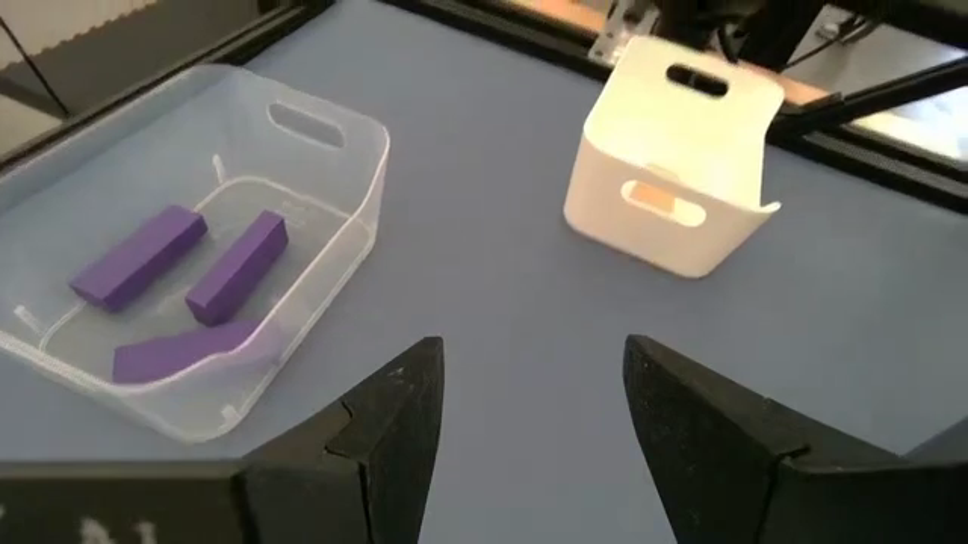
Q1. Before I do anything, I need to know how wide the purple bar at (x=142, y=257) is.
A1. 28 mm

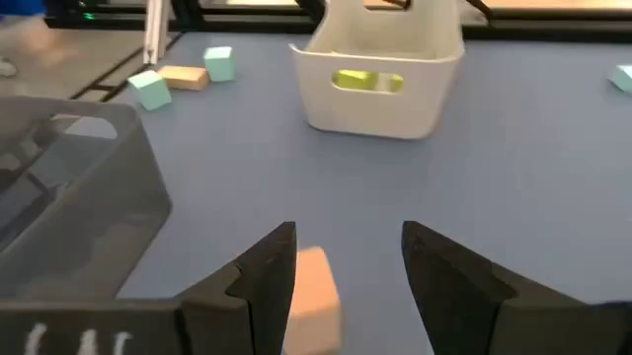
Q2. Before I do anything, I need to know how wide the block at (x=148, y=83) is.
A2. 34 mm

